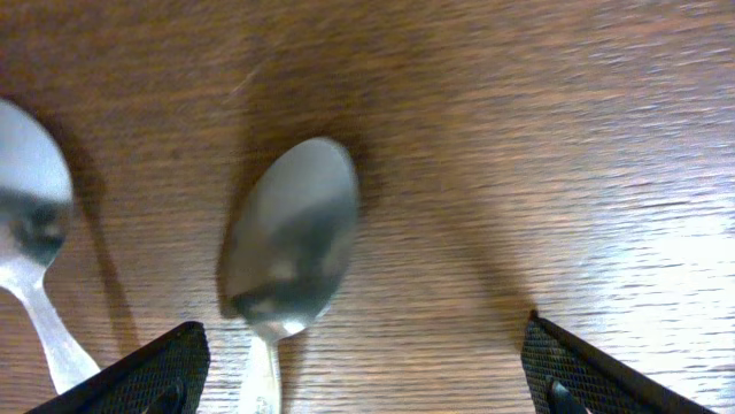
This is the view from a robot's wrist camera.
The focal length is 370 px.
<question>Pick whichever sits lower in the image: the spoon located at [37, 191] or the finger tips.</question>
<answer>the finger tips</answer>
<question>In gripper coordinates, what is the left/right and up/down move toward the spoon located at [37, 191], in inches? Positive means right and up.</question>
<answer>[-3.2, 1.4]</answer>
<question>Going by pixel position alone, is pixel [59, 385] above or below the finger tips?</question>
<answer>below</answer>
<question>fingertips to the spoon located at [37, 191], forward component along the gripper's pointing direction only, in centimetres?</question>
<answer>1.3</answer>
